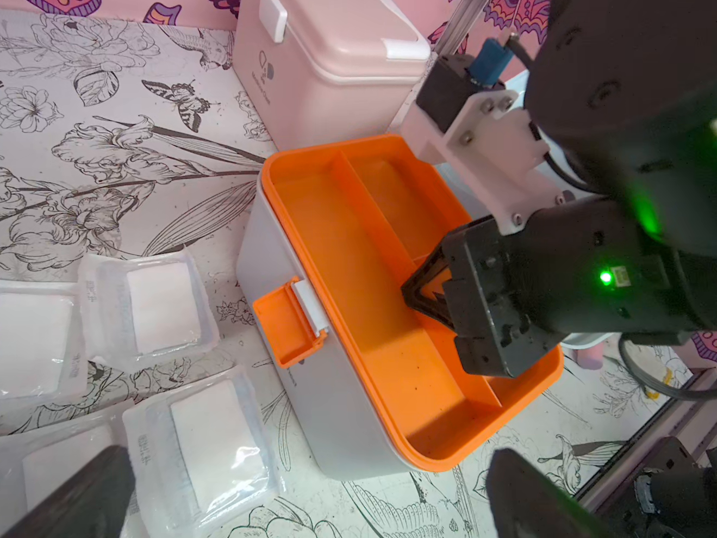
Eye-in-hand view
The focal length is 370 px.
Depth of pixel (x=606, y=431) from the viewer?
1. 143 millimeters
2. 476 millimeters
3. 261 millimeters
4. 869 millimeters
2. 476 millimeters
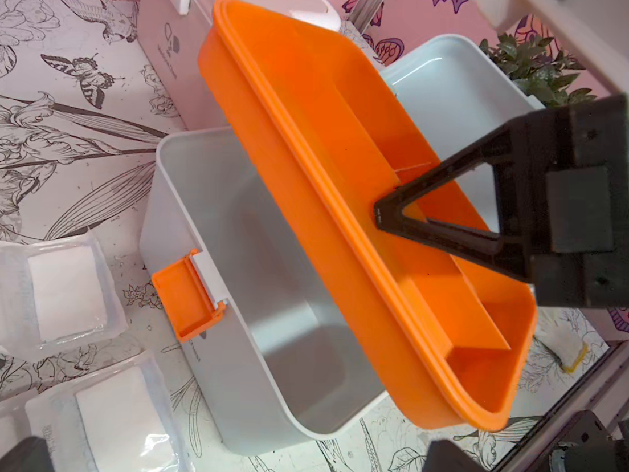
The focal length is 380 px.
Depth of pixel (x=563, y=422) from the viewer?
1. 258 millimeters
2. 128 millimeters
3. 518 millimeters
3. 518 millimeters
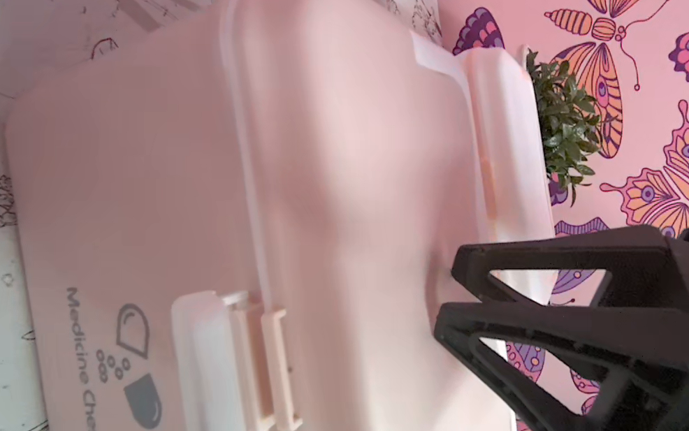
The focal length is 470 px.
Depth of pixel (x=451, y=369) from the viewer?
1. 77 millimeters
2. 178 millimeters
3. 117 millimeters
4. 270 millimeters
2. 178 millimeters
